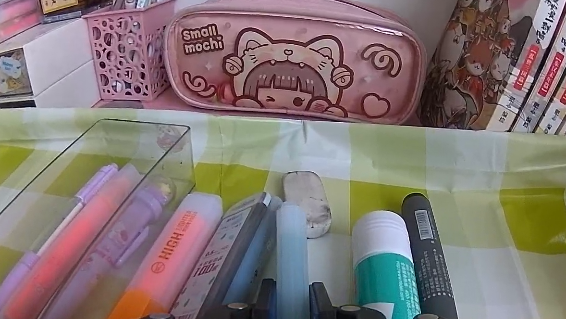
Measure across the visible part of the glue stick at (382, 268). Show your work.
Real span ~ 2.8 cm
Edge pixels: (353, 271), (413, 265)
Span in pixels = sqrt((413 - 353)**2 + (271 - 265)**2) = 60 px
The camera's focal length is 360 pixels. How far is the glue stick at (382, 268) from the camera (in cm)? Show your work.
Depth = focal length * real span / span in pixels = 360 * 2.8 / 60 = 16.8 cm
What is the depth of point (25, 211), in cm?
20.6
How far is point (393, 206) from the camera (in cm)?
22.7
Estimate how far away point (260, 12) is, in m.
0.250
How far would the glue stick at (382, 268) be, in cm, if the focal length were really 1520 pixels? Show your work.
Depth = focal length * real span / span in pixels = 1520 * 2.8 / 60 = 70.9 cm
